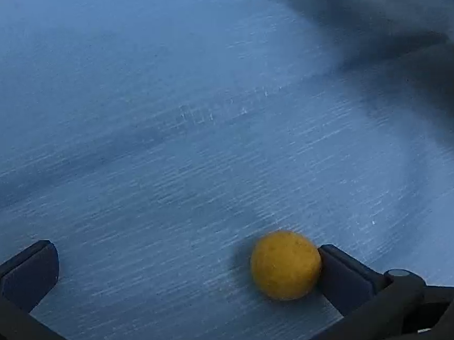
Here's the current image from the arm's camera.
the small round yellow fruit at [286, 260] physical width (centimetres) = 2.5
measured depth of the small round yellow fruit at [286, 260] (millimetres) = 129
